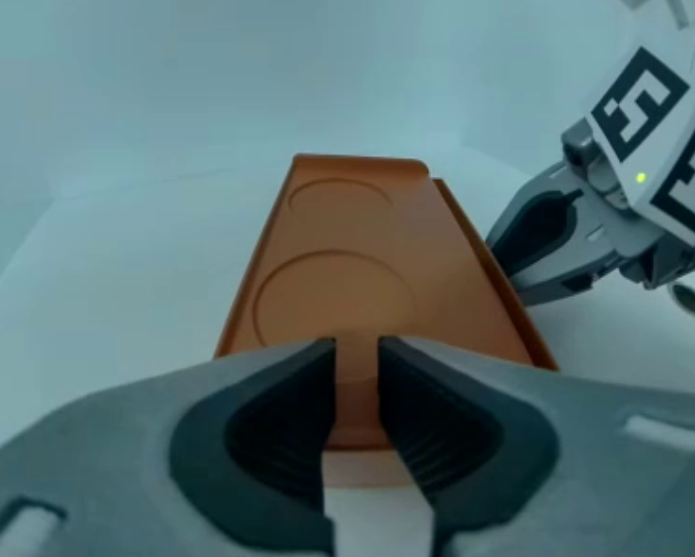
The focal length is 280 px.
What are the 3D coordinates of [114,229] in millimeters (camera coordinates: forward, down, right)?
(307, -47, -299)

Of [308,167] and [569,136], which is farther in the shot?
[308,167]

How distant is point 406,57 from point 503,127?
355 millimetres

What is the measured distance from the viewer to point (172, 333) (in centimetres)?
23.8

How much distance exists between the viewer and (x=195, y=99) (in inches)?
13.07

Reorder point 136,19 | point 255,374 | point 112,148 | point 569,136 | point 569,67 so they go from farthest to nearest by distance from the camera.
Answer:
1. point 569,67
2. point 112,148
3. point 136,19
4. point 569,136
5. point 255,374

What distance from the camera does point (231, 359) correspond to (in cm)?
8.5

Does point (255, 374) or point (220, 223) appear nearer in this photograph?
point (255, 374)

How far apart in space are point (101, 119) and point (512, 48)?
825mm

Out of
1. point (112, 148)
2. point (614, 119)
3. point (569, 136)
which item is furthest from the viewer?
point (112, 148)

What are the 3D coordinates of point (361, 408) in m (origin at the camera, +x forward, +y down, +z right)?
(0.120, 0.055, 0.006)

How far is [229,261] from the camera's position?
11.74 inches

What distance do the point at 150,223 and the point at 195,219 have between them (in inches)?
2.38

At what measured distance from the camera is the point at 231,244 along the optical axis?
1.038ft

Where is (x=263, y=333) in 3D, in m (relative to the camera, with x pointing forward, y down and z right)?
(0.130, 0.026, -0.038)

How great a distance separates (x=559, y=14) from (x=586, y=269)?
76.7cm

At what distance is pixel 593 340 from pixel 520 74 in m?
0.622

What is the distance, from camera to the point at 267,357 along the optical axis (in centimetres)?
8.9

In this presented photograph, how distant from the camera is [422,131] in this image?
0.526 meters

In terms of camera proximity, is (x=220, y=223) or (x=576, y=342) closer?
(x=576, y=342)

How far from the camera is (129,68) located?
265 millimetres

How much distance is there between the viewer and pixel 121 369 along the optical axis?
21.0 cm

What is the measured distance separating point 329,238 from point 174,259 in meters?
0.220
